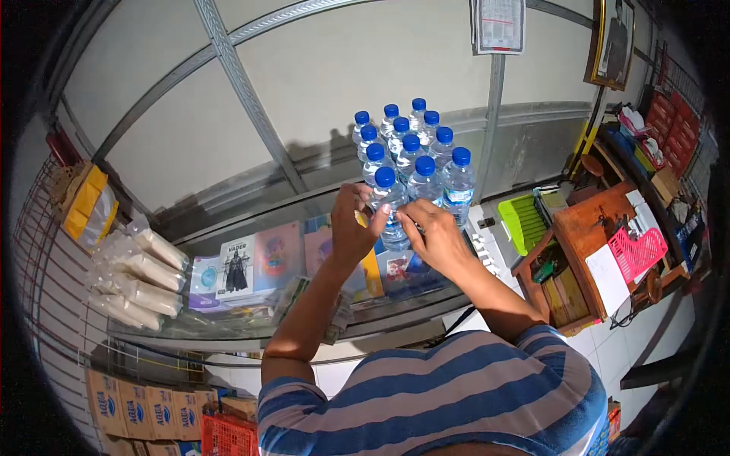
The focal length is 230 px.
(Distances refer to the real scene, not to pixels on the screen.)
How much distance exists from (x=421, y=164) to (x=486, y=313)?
0.910 feet

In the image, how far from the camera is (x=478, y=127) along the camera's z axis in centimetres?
117.5

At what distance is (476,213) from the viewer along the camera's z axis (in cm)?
177.4

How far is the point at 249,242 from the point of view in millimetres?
697

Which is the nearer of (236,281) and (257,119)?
(236,281)

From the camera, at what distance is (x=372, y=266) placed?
2.032 ft

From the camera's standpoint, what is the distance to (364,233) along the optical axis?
0.352 m

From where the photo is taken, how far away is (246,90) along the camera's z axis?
823 millimetres

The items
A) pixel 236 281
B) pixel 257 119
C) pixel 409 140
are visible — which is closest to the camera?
pixel 409 140

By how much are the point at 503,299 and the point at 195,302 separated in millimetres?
905

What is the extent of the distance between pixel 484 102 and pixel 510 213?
71.8 cm

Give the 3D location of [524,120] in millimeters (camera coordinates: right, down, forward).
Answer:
(1011, -634, 1166)

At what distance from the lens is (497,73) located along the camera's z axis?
0.912 meters

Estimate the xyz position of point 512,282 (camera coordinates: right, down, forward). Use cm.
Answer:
(102.6, 46.0, 139.0)

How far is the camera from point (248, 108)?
35.34 inches

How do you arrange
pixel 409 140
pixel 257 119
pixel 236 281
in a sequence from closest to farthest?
1. pixel 409 140
2. pixel 236 281
3. pixel 257 119

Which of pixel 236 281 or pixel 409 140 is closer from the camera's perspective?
pixel 409 140

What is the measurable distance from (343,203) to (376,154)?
11.1 cm

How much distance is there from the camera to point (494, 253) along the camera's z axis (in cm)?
153.1

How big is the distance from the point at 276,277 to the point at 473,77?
128.4 centimetres

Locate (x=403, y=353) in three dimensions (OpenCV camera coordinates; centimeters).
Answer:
(5.7, 21.8, 32.9)

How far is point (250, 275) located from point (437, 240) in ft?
1.883
